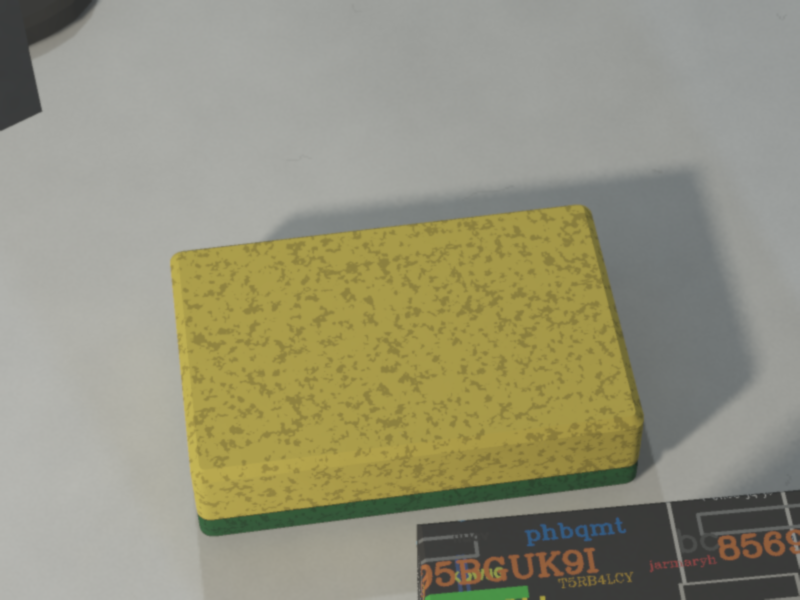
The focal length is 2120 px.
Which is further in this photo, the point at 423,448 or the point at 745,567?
the point at 423,448

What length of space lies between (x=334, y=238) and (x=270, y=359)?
0.118ft

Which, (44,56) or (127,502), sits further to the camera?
(44,56)

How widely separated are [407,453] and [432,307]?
3.8 centimetres

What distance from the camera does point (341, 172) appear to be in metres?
0.520

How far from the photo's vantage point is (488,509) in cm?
46.0

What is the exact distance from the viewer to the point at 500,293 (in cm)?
46.5

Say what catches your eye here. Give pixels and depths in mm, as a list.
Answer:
- sponge (402, 370): 453 mm

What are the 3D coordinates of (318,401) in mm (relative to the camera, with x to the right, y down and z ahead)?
(-17, 21, 449)

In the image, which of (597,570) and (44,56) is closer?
(597,570)

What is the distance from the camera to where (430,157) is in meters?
0.522

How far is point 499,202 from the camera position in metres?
0.513

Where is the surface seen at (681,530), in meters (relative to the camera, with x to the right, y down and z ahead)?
(0.048, 0.039, 0.362)

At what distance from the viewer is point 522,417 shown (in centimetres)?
44.5

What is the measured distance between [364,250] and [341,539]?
0.213ft

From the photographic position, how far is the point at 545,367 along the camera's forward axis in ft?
1.487

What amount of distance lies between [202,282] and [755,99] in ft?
0.507

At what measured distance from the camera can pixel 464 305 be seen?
0.464m
